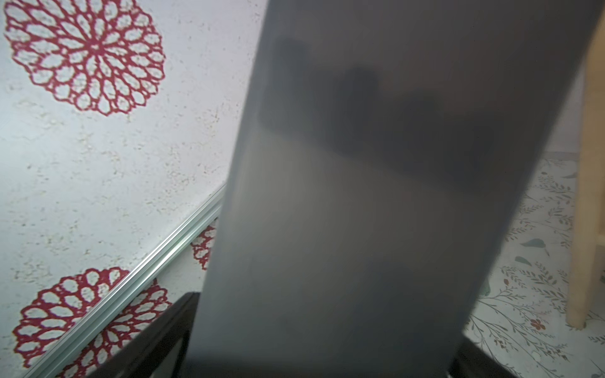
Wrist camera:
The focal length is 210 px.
What is the distance between the surface at (72, 356) and the surface at (529, 317), measured point to point?
736 mm
Is the surface at (180, 209) out past 160 mm from the camera? Write 1 for yes and 0 for no.
1
Tell me if the surface at (164, 209) is farther away than the surface at (145, 72). Write 1 for yes and 0 for no.
1
Find the depth of the surface at (529, 317).
328 mm
